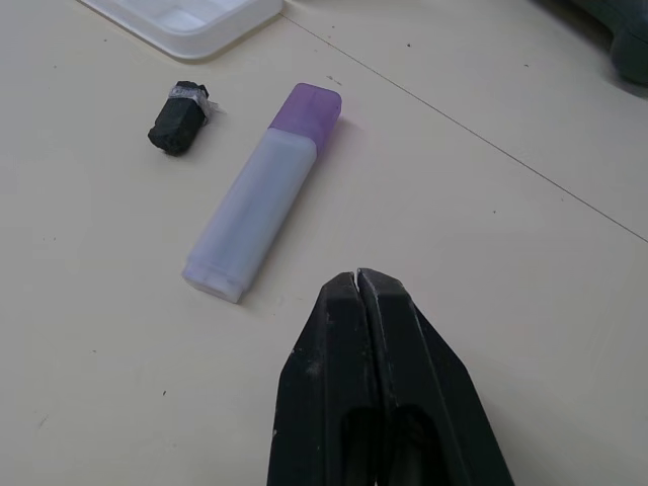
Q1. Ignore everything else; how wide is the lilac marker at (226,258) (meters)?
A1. Around 0.026 m.

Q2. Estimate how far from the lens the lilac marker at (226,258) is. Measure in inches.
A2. Around 6.1 in.

